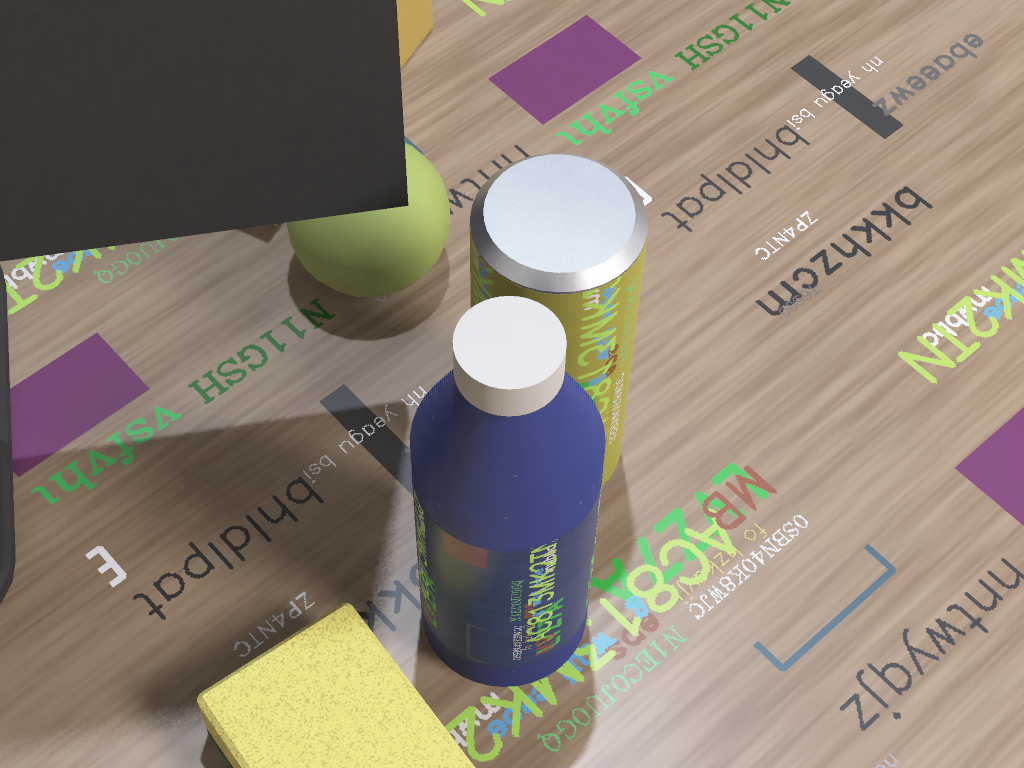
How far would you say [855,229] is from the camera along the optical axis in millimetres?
683

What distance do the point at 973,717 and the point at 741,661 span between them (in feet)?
0.253

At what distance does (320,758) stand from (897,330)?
275 mm

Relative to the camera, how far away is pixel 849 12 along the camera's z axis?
29.50 inches

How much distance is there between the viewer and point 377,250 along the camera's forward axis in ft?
2.041

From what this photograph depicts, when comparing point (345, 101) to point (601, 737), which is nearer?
point (345, 101)

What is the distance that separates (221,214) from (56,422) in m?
0.126

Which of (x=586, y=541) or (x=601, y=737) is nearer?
(x=586, y=541)

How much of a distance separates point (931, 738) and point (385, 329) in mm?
245

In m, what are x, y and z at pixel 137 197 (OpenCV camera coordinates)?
(-0.116, -0.058, 0.538)

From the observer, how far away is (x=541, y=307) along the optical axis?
46.4 centimetres

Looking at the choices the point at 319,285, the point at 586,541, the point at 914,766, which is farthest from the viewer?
the point at 319,285

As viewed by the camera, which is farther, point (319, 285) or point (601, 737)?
point (319, 285)

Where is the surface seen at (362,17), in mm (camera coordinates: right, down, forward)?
(-42, -104, 493)

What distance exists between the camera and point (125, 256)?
671 mm

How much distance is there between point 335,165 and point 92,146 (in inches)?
2.93

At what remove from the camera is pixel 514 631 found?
539 mm

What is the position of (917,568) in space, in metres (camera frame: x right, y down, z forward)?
(0.140, 0.064, 0.601)

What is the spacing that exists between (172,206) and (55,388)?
12.5cm

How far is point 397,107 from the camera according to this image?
52.6cm

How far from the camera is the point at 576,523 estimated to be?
0.499 m

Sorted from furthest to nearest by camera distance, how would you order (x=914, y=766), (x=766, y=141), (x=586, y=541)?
(x=766, y=141) → (x=914, y=766) → (x=586, y=541)

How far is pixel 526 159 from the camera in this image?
525 mm
